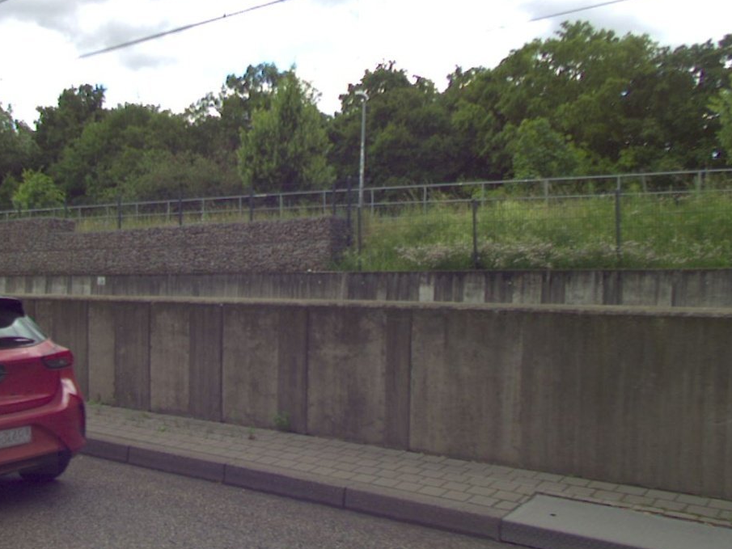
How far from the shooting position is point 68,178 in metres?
54.4

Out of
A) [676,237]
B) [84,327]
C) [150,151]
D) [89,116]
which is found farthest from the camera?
[89,116]

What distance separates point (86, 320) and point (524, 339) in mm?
2849

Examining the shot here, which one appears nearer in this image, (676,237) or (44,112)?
(676,237)

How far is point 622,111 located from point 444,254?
1274 inches

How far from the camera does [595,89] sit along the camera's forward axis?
43.5m

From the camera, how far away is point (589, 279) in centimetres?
1425

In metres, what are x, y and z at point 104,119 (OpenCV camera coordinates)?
(-20.68, -12.07, 61.62)

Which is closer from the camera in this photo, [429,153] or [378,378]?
[378,378]

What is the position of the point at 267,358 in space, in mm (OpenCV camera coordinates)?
(-815, 671, 6571)

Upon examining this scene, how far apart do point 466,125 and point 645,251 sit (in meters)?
31.8

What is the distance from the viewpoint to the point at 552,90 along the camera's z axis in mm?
48892

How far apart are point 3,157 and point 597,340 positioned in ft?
202

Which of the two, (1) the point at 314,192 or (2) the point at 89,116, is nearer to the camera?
(1) the point at 314,192

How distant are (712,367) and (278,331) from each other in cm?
302

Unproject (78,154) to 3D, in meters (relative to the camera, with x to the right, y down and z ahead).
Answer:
(-20.24, -8.35, 54.51)

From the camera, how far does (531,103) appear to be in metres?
44.4

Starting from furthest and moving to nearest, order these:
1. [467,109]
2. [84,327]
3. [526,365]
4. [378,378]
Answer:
[467,109], [378,378], [526,365], [84,327]

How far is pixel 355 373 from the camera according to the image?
622 centimetres

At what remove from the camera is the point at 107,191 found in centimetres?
5153

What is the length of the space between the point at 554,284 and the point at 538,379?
9.38 meters

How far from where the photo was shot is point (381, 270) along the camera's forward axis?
681 inches

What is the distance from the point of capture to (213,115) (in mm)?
50559
